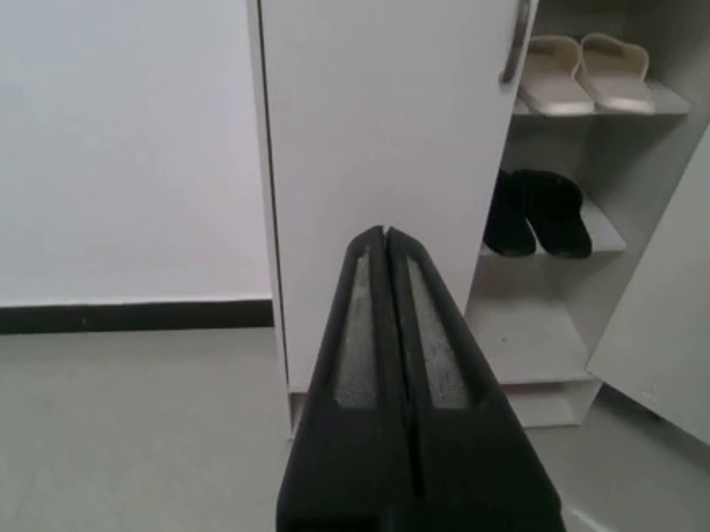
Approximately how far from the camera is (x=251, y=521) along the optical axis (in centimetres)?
86.4

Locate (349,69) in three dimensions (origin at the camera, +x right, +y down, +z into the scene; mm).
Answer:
(-6, -190, 511)

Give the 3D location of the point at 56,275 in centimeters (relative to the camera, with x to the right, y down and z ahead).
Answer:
(-58.1, 1.9, 101.4)

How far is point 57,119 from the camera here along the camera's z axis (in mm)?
821

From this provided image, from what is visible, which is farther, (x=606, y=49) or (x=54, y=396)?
(x=54, y=396)

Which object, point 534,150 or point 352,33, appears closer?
point 352,33

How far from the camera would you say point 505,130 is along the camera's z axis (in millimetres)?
580

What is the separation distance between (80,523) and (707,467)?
1095mm

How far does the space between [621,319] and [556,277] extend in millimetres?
247

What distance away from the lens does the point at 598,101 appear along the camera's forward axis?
2.081 feet

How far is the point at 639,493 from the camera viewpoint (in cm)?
92.8

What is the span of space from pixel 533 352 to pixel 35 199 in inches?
35.90

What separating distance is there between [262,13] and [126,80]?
0.424m

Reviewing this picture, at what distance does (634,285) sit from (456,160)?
0.363 metres

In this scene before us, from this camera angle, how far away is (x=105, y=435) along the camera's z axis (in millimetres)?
951

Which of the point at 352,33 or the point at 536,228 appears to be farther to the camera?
the point at 536,228

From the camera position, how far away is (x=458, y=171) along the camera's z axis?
607mm

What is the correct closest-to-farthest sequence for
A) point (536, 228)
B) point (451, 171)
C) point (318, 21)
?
point (318, 21) < point (451, 171) < point (536, 228)

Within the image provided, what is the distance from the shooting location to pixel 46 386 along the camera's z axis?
101.5 centimetres

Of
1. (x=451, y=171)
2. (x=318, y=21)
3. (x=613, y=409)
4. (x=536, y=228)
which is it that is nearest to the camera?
(x=318, y=21)

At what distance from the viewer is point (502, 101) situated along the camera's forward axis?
0.557 meters

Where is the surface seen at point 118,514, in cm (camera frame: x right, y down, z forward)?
(-39.1, 41.1, 85.9)

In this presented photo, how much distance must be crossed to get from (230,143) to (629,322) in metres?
0.684
